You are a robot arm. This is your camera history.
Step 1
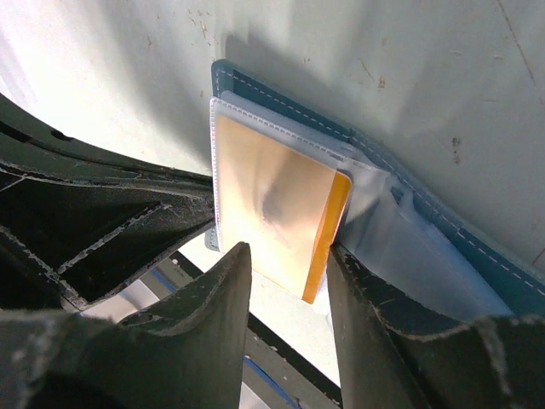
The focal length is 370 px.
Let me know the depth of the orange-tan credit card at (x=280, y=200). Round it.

14 centimetres

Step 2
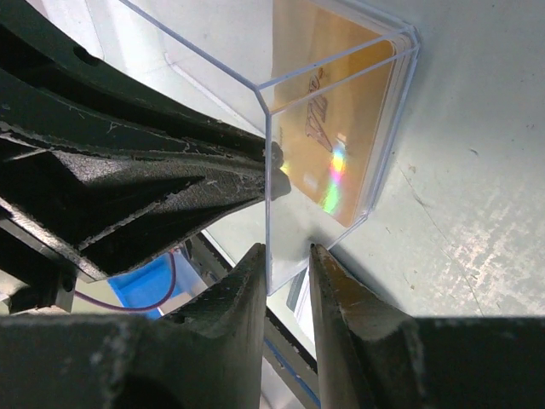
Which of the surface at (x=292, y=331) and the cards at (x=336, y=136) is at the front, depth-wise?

the cards at (x=336, y=136)

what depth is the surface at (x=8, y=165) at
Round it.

11 centimetres

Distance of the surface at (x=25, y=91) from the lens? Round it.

10 centimetres

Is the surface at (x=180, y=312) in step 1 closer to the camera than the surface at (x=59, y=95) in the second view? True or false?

true

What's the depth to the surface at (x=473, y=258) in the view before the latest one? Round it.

10 centimetres

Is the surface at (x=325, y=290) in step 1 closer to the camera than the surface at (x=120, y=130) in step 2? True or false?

false

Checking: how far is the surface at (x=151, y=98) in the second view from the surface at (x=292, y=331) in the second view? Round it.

28 centimetres

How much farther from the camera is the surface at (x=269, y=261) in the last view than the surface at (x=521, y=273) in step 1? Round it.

4 centimetres

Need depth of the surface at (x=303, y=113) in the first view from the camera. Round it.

12 centimetres

